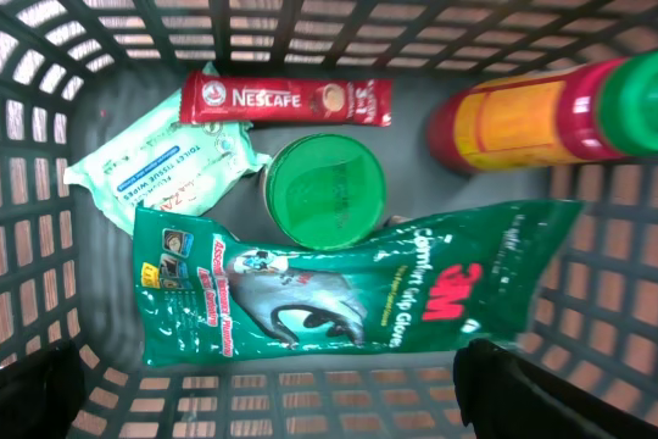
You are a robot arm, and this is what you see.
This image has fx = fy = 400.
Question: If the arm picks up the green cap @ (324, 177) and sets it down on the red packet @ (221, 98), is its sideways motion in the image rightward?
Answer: no

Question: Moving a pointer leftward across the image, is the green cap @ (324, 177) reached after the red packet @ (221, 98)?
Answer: no

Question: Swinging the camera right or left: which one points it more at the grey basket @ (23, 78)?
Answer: left

